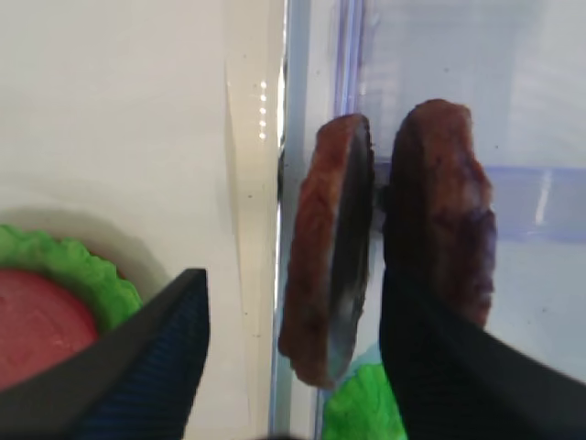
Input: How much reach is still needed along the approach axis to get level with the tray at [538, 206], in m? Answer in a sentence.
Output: Along where the gripper points, the separation between its tips and the tray at [538, 206] is 0.085 meters.
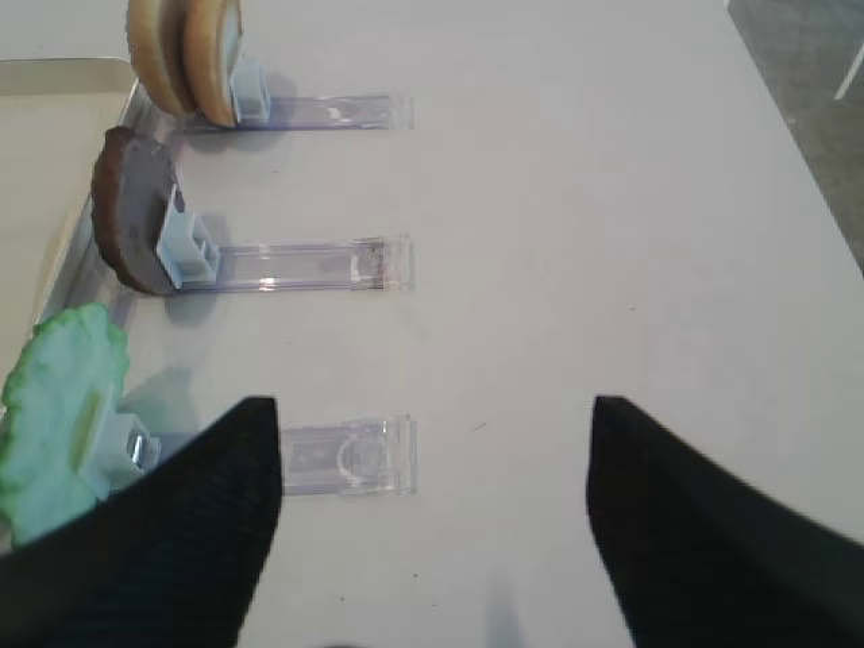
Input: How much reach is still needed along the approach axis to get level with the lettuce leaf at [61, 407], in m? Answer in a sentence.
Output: Along where the gripper points, the separation between its tips and the lettuce leaf at [61, 407] is 0.130 meters.
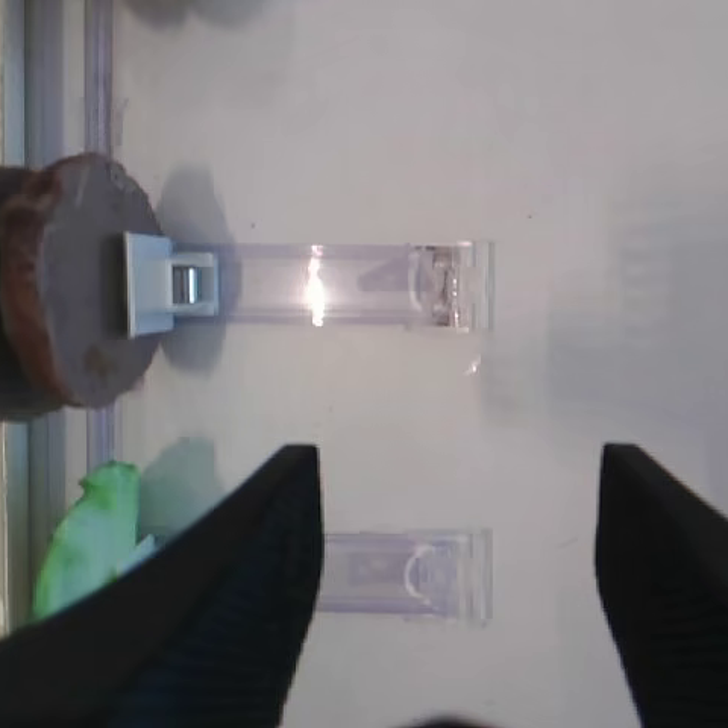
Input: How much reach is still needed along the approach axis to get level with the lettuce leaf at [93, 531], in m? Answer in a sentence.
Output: Along where the gripper points, the separation between its tips and the lettuce leaf at [93, 531] is 0.118 meters.
